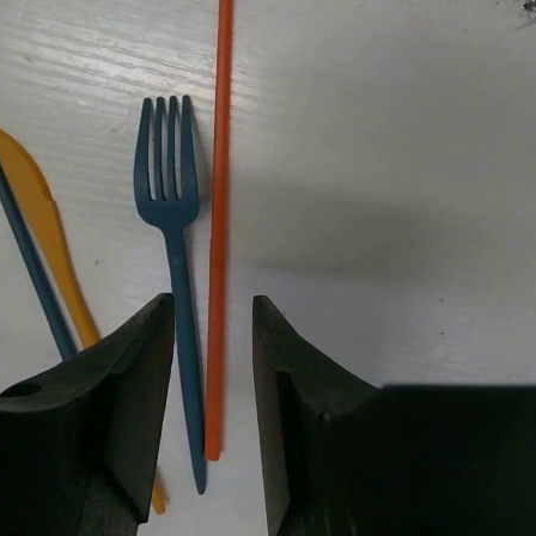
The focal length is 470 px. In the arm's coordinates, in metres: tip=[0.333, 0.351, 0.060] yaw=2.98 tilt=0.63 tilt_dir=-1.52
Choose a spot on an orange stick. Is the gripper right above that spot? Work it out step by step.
Orange stick: pixel (217, 267)
Spot straight below the gripper: (230, 269)
Error right in the image ≈ -0.005 m
Error up in the image ≈ 0.001 m
Image right, in the arm's axes = (cos(yaw), sin(yaw)) = (cos(2.98), sin(2.98)) = (-0.987, 0.161)
Image up, in the arm's axes = (-sin(yaw), cos(yaw)) = (-0.161, -0.987)
Move = error right × image right + error up × image up = -0.005 × (-0.987, 0.161) + 0.001 × (-0.161, -0.987) = (0.005, -0.002) m
Target = tip + move = (0.333, 0.351) + (0.005, -0.002) = (0.338, 0.349) m
Distance to move = √(0.005² + (-0.002)²) = 0.005 m
Lined up (within 0.02 m)? 0.005 < 0.02, so yes
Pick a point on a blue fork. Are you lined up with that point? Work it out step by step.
Blue fork: pixel (169, 212)
Spot straight below the gripper: (230, 269)
Error right in the image ≈ -0.020 m
Error up in the image ≈ 0.025 m
Image right, in the arm's axes = (cos(yaw), sin(yaw)) = (cos(2.98), sin(2.98)) = (-0.987, 0.161)
Image up, in the arm's axes = (-sin(yaw), cos(yaw)) = (-0.161, -0.987)
Move = error right × image right + error up × image up = -0.020 × (-0.987, 0.161) + 0.025 × (-0.161, -0.987) = (0.016, -0.028) m
Target = tip + move = (0.333, 0.351) + (0.016, -0.028) = (0.349, 0.323) m
Distance to move = √(0.016² + (-0.028)²) = 0.032 m
Lined up (within 0.02 m)? 0.032 ≥ 0.02, so no
